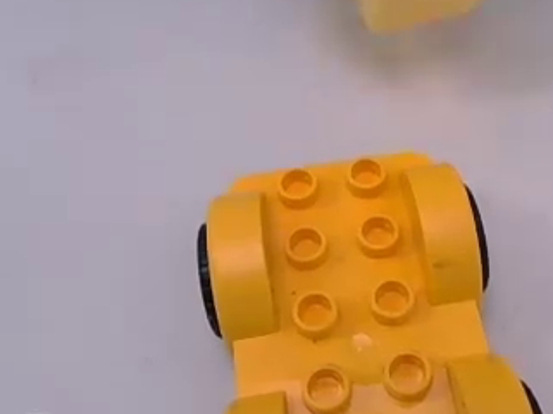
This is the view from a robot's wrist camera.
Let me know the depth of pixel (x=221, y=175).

19.1 centimetres

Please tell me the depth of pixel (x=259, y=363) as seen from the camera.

13.8 centimetres

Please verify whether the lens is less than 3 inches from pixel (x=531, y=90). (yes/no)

no

